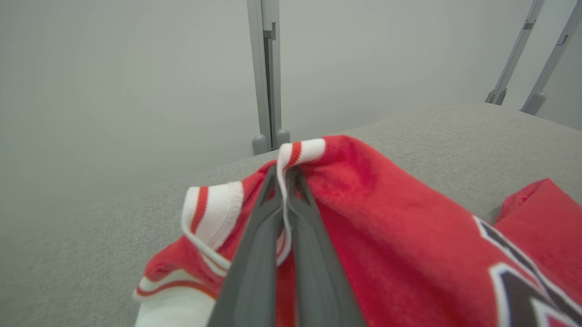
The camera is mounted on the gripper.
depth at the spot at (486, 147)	30 cm
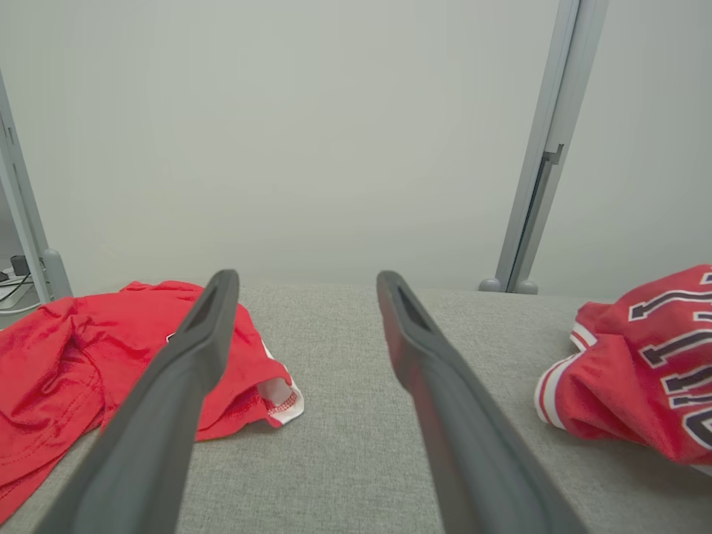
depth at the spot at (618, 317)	26 cm
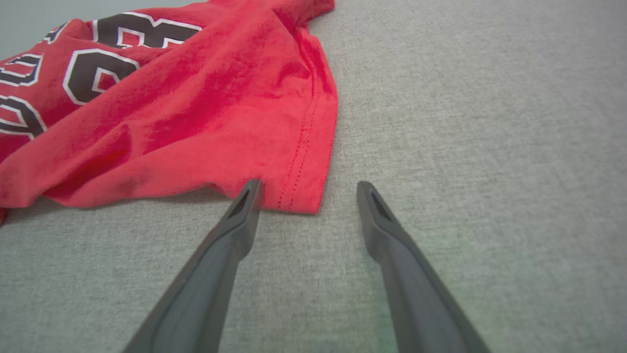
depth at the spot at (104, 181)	12 cm
